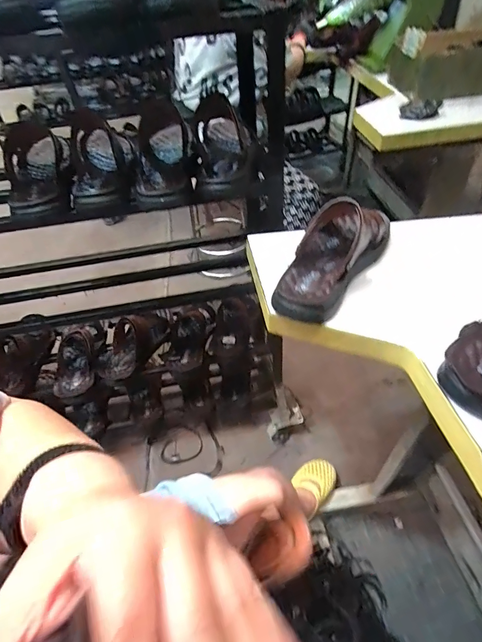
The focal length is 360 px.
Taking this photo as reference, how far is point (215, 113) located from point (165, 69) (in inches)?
47.00

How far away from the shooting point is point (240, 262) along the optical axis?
850 millimetres

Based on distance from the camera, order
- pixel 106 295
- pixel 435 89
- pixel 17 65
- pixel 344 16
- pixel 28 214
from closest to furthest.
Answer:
pixel 28 214 → pixel 106 295 → pixel 435 89 → pixel 344 16 → pixel 17 65

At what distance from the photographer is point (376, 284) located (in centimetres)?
54.8

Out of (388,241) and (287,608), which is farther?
(287,608)

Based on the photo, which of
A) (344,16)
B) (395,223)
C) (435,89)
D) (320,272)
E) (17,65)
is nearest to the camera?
(320,272)

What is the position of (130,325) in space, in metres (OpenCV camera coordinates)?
(-0.298, 0.013, 0.979)

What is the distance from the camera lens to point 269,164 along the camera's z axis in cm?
61.2

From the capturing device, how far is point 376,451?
3.385 feet

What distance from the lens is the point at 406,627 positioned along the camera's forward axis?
2.769ft

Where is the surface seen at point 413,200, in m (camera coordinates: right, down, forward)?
(0.769, -0.535, 1.614)

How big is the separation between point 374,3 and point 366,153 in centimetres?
67.4

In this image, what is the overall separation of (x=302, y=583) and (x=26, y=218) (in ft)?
2.734

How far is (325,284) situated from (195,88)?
1065 millimetres

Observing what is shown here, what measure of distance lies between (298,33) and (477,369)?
4.681ft

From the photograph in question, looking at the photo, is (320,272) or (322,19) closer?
(320,272)

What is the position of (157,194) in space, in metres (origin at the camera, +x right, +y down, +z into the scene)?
(-0.127, -0.194, 0.555)

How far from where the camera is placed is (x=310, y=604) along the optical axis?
681 millimetres

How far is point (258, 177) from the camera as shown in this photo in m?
0.611

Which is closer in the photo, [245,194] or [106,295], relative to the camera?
[245,194]

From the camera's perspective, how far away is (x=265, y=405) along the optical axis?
1120 mm

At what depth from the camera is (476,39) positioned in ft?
3.331

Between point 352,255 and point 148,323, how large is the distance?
2.114ft
